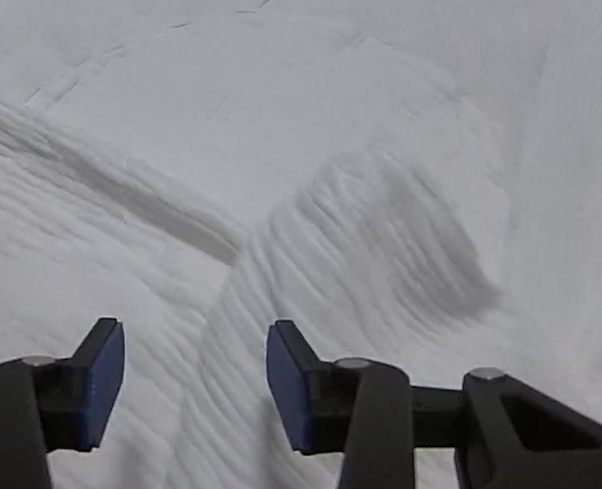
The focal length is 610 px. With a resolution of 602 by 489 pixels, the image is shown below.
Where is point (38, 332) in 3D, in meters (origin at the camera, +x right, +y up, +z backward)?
(-0.106, -0.038, -0.233)

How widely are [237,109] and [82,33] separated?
10.8cm

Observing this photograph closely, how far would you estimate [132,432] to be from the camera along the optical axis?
217mm

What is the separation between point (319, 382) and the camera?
103 millimetres

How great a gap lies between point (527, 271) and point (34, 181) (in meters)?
0.242

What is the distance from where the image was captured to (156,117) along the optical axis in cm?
29.9

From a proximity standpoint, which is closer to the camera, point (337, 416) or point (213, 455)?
point (337, 416)

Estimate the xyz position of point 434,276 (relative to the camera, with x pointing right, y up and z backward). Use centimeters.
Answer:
(5.0, -1.2, -22.7)

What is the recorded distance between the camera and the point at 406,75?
13.49 inches

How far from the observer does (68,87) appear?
30.2cm

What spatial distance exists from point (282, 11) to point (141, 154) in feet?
0.458

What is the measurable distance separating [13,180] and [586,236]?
0.964 feet

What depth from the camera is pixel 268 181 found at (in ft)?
0.952

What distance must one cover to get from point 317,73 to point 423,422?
26.7 centimetres

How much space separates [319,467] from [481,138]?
0.204 meters

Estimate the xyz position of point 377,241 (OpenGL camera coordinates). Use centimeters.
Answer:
(2.7, 0.1, -21.8)

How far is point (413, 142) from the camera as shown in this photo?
0.317 m

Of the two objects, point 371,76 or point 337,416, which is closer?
point 337,416

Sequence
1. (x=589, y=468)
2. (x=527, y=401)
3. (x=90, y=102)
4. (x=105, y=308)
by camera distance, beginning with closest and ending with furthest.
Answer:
1. (x=589, y=468)
2. (x=527, y=401)
3. (x=105, y=308)
4. (x=90, y=102)

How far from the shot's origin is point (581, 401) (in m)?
0.250

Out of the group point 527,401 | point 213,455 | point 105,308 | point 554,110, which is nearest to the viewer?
point 527,401

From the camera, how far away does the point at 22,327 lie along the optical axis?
0.233m

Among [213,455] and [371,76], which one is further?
[371,76]
